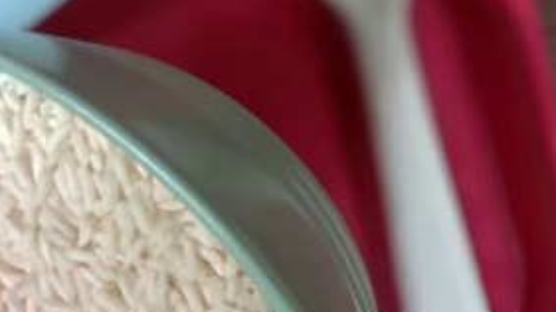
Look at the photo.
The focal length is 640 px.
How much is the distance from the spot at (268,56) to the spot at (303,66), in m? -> about 0.009 m
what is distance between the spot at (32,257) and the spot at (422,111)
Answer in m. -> about 0.087 m
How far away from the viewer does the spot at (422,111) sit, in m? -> about 0.146 m
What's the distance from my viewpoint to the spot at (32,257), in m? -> about 0.136 m
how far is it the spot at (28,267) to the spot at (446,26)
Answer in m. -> about 0.104 m
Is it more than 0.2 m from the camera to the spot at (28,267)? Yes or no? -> no
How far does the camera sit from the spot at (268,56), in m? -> about 0.151 m
